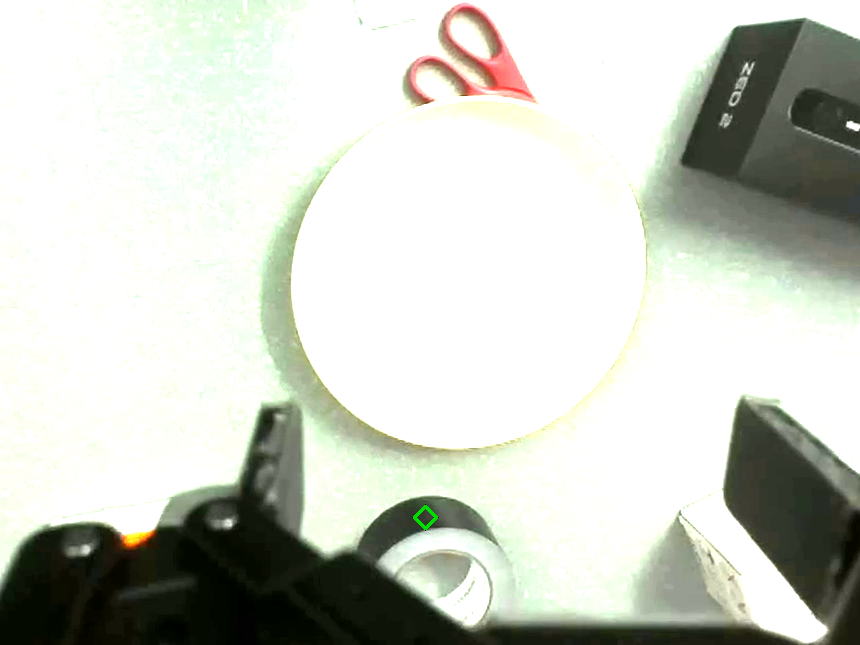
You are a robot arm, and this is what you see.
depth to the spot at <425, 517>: 61.4 cm
